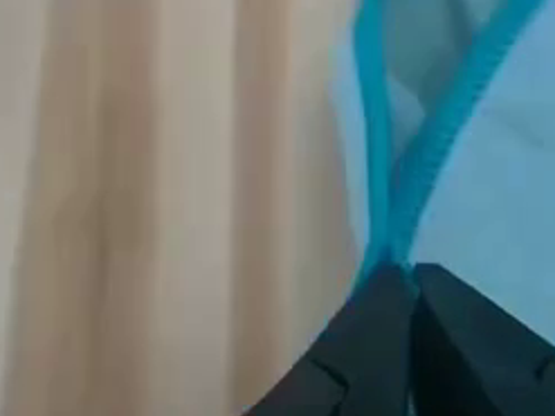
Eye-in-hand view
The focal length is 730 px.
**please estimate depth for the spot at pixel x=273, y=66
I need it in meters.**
0.163 m.

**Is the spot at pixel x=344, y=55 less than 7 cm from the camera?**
No.

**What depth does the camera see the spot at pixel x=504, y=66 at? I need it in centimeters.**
15.8 cm.

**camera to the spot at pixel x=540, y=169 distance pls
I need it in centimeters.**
15.1 cm.

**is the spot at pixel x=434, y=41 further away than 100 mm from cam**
Yes.

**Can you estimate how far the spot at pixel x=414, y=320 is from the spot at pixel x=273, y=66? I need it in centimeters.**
8.6 cm.

